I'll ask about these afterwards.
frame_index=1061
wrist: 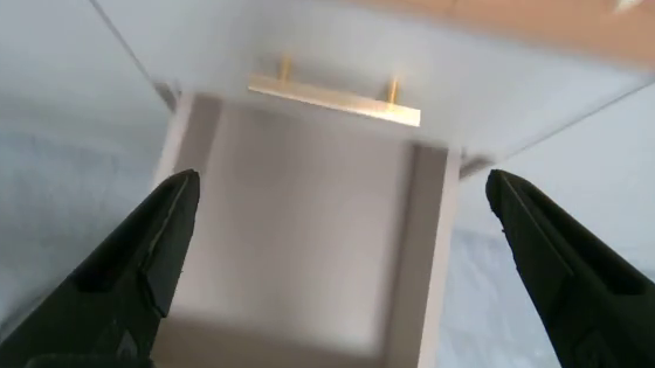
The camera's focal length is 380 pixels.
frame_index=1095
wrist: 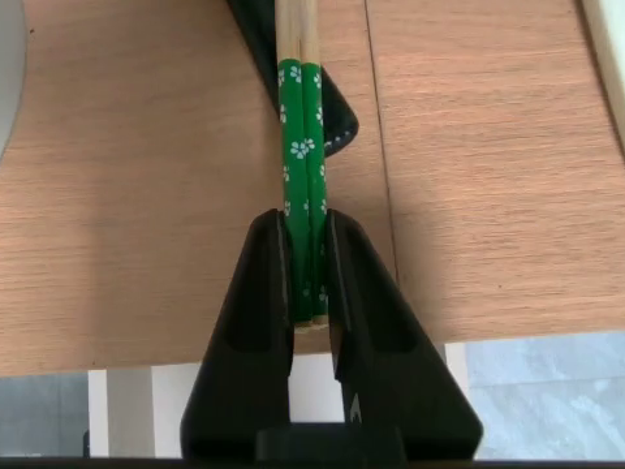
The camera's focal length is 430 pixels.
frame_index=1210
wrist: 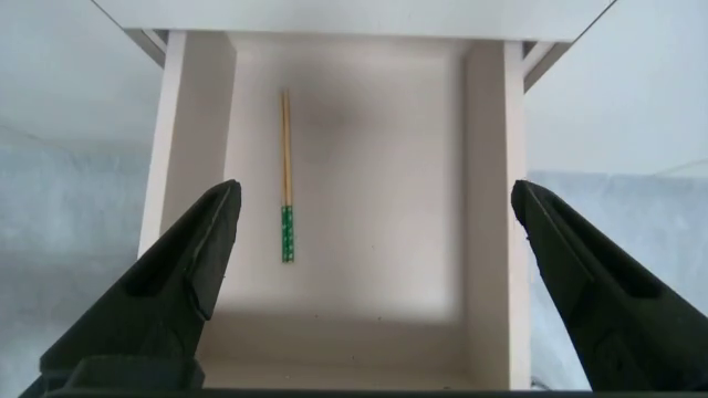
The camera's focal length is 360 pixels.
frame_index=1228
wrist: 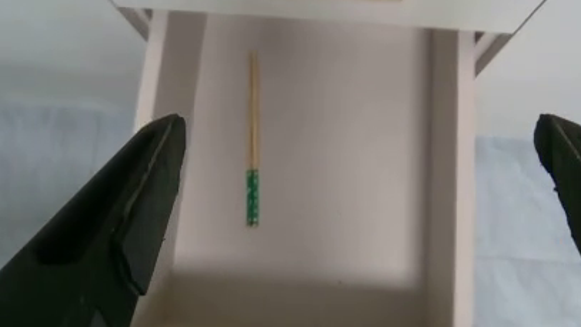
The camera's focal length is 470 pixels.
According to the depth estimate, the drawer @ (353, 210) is 598 mm from the camera.
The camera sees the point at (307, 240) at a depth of 599 mm.
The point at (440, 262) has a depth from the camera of 514 mm.
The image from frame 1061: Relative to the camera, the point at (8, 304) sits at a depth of 847 mm.
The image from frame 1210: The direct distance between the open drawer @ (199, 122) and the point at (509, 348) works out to 405 mm.
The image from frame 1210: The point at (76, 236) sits 845 mm from the camera.
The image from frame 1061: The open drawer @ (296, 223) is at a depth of 573 mm.
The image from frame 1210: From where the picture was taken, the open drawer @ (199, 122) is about 428 mm away.
